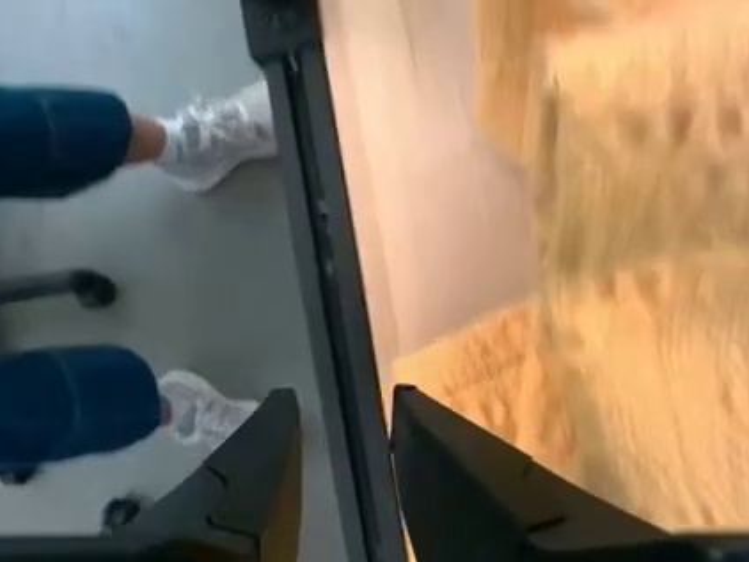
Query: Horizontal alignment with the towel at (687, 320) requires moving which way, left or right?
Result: right
